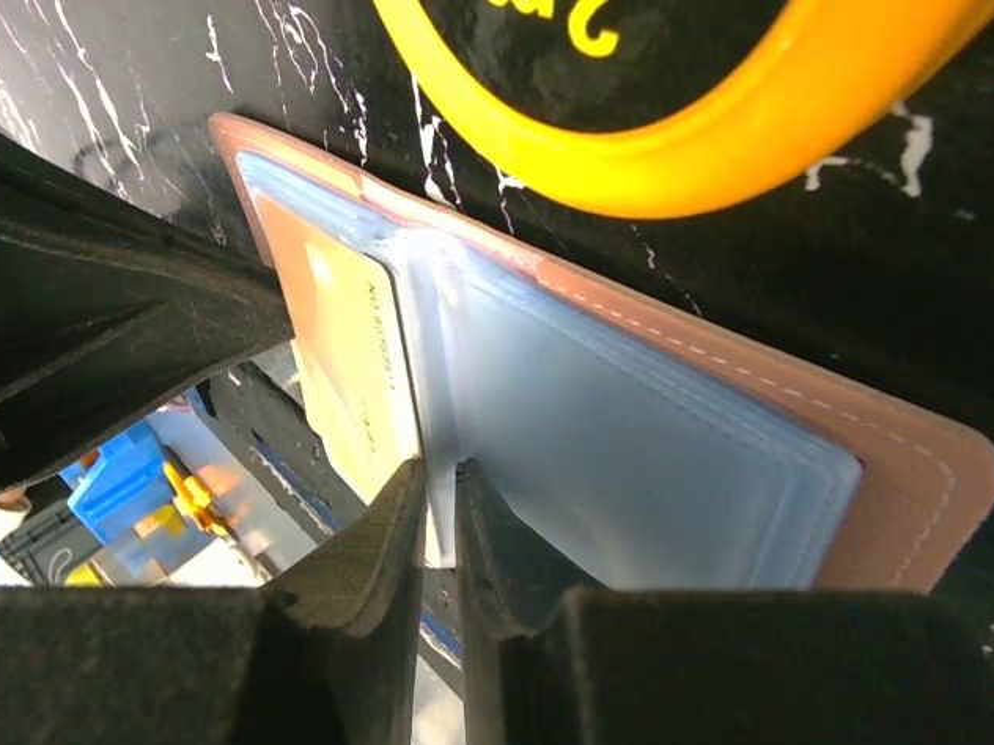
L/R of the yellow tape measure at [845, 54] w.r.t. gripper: right
